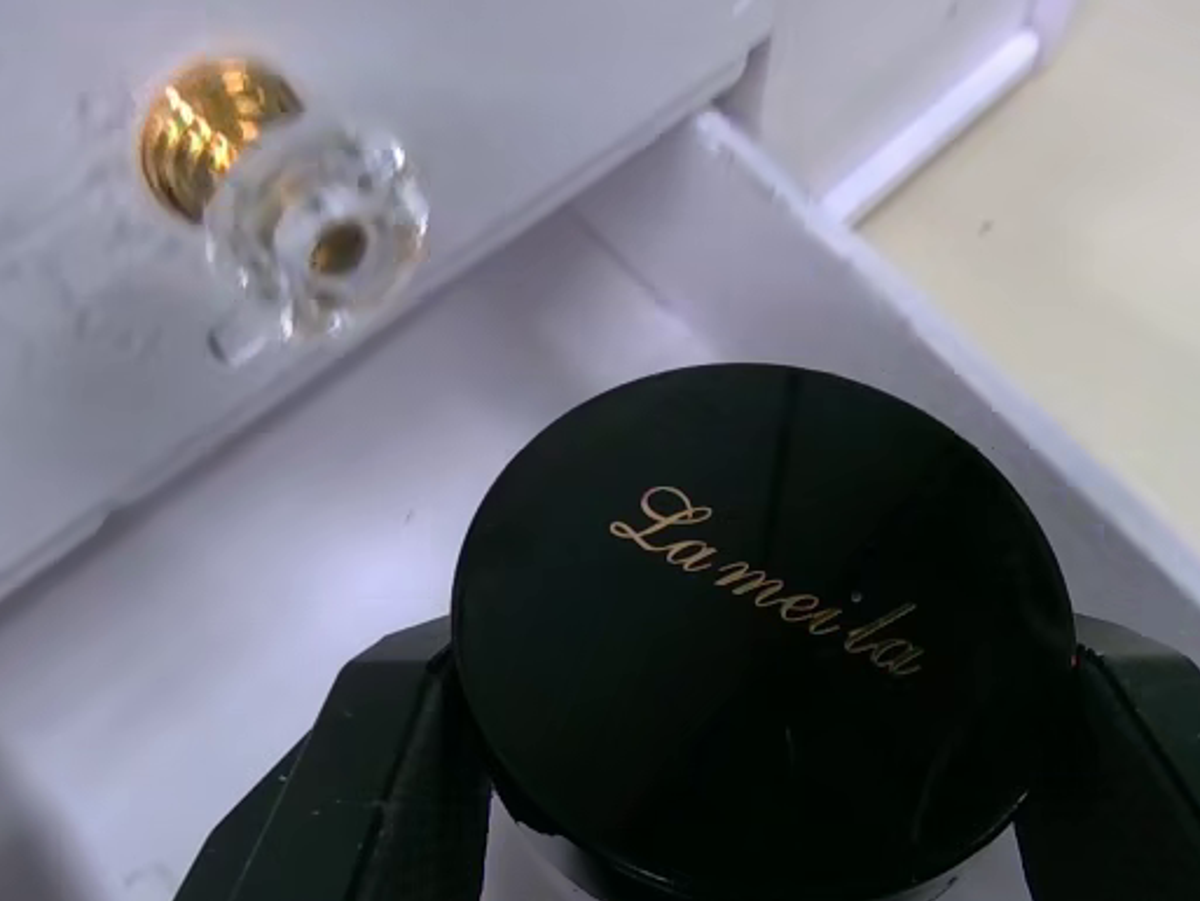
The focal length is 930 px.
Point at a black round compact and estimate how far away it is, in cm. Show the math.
Pixel: (766, 642)
Edge pixels: (542, 432), (967, 858)
Apparent size = √((967 - 542)² + (858 - 432)²) = 602 px
True size ≈ 5.1 cm
Depth = focal length · true size / apparent size = 930 · 5.1 / 602 = 7.9 cm
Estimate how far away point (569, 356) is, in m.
0.144
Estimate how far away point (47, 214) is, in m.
0.070
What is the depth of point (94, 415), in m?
0.082
